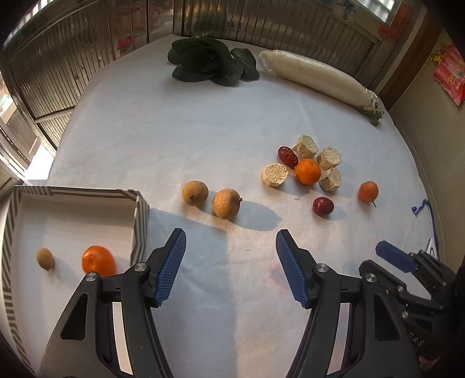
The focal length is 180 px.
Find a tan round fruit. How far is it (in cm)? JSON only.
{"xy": [226, 201], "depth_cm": 15.8}
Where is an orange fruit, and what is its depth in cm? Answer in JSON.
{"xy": [307, 169], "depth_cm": 19.1}
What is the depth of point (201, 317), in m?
0.130
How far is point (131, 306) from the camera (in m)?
0.051
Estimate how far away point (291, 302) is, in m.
0.146
